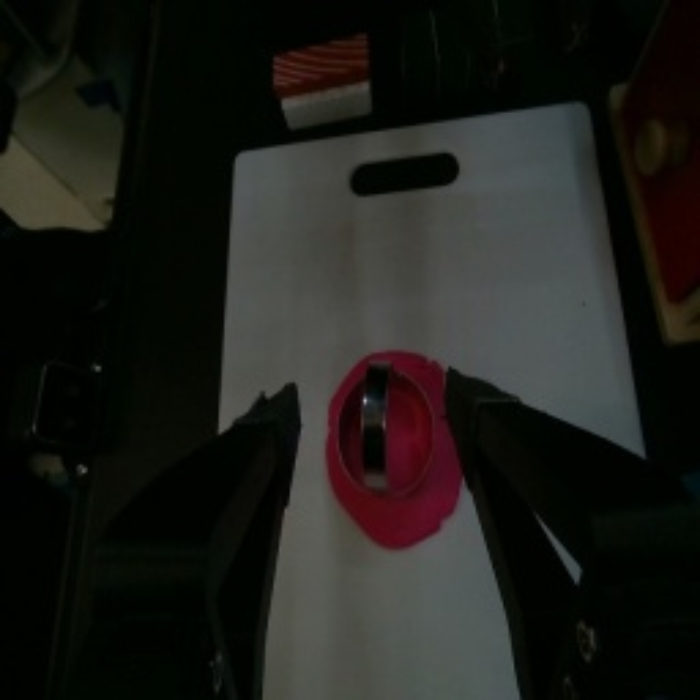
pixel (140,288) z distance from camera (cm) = 36
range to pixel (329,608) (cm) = 27
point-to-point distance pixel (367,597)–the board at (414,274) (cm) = 17
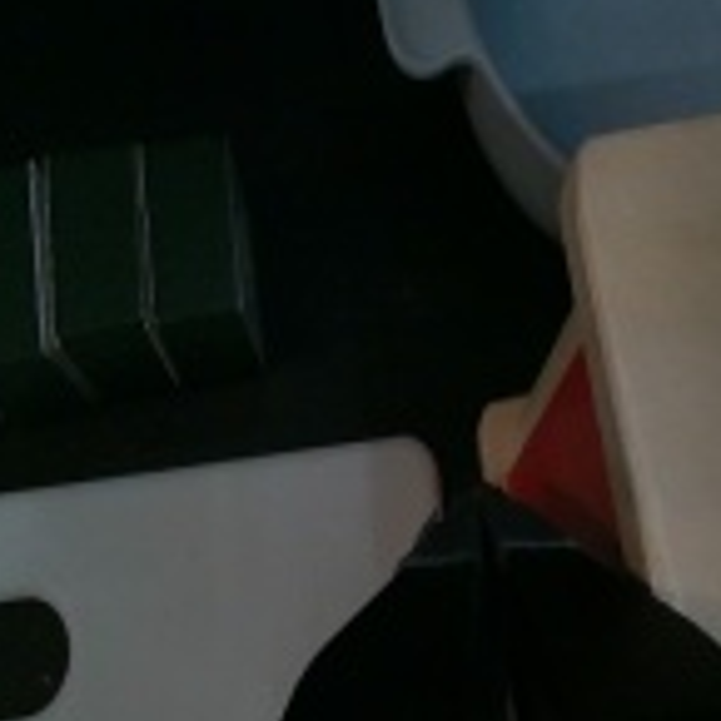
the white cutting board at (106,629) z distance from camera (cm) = 21
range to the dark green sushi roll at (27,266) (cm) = 21
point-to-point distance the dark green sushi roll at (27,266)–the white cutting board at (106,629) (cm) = 7
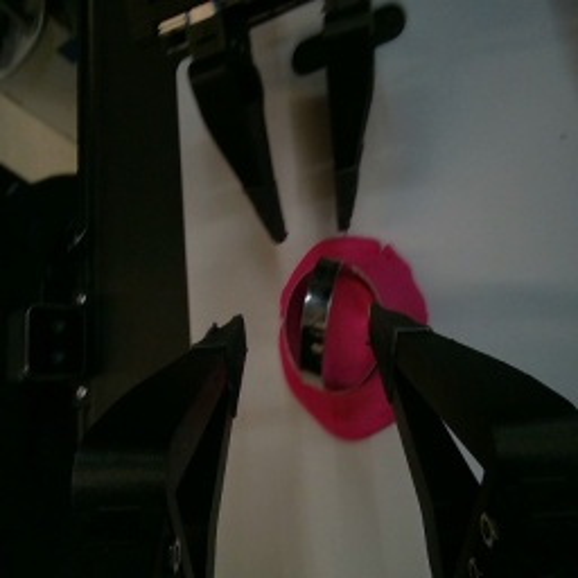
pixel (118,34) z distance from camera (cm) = 33
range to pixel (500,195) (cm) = 21
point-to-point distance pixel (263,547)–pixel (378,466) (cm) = 9
